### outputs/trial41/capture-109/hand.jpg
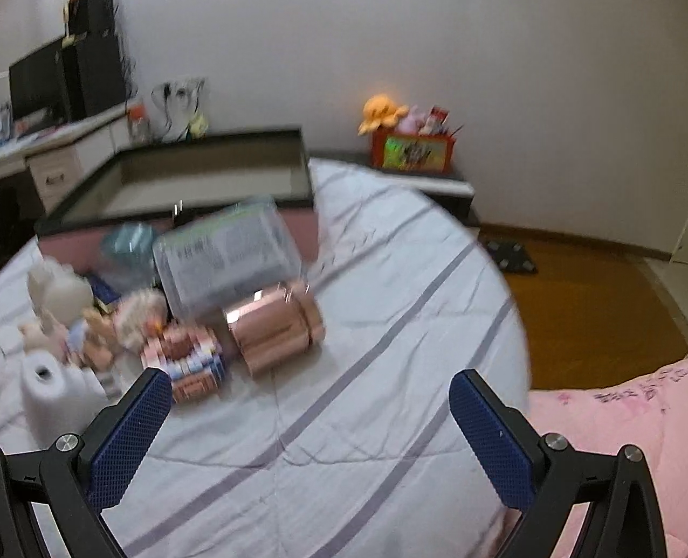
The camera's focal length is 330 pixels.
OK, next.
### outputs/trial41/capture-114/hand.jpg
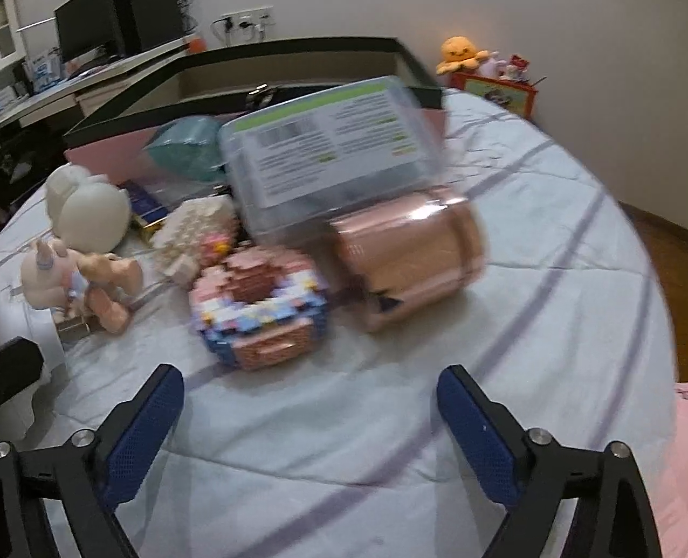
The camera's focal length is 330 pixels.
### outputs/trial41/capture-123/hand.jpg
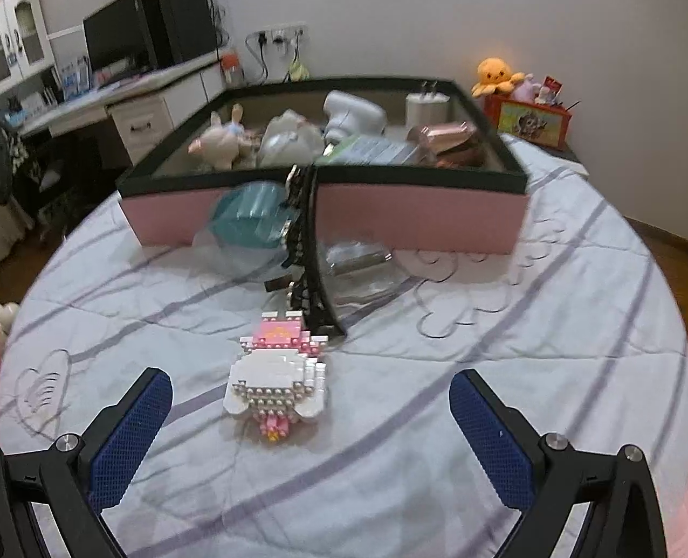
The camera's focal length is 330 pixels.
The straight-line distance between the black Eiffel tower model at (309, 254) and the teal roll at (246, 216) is 1.7 inches.
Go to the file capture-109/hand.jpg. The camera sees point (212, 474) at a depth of 5.5 inches.
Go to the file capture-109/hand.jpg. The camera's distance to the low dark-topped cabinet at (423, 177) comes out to 49.0 inches.
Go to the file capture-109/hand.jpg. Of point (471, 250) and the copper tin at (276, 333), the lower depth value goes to the copper tin at (276, 333).
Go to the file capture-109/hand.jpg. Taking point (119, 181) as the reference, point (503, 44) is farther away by 28.0 inches.
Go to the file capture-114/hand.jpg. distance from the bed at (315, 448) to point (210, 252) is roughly 3.5 inches
